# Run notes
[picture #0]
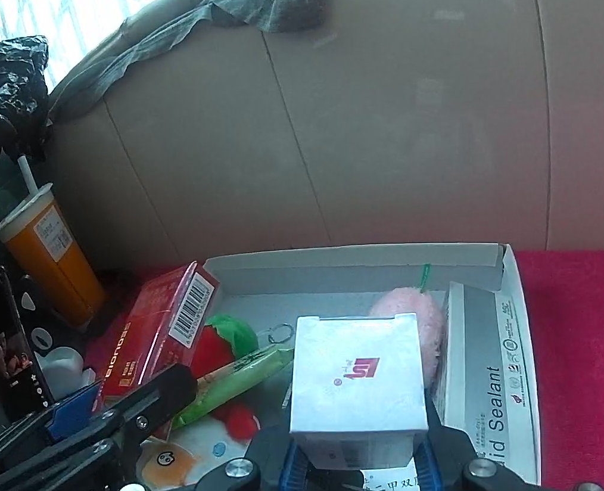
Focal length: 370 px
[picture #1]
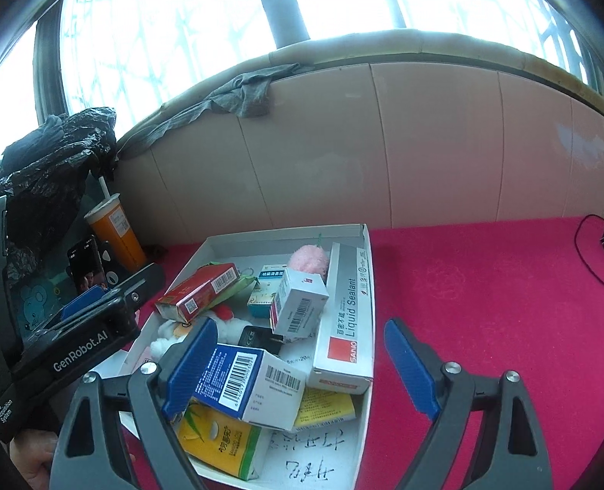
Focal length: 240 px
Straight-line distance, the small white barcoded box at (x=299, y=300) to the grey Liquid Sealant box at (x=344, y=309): 4 cm.
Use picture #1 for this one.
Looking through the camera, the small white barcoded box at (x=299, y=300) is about 18 cm away.
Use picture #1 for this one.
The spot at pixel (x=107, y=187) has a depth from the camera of 35 cm.
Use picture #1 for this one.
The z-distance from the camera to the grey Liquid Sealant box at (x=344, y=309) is 19 cm.
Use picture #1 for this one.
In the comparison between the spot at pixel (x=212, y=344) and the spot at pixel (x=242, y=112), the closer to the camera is the spot at pixel (x=212, y=344).
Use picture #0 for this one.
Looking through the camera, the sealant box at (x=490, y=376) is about 15 cm away.
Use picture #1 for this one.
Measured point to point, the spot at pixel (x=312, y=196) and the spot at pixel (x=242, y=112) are 16 cm apart.
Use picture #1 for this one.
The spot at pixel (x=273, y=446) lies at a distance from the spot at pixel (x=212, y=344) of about 13 cm.
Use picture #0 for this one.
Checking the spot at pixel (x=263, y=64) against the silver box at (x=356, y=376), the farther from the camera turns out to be the spot at pixel (x=263, y=64).
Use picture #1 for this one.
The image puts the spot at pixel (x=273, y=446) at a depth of 14 cm.
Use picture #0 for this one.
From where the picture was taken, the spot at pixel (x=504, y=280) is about 22 cm away.
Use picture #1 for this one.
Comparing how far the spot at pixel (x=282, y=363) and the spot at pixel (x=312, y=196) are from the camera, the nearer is the spot at pixel (x=282, y=363).
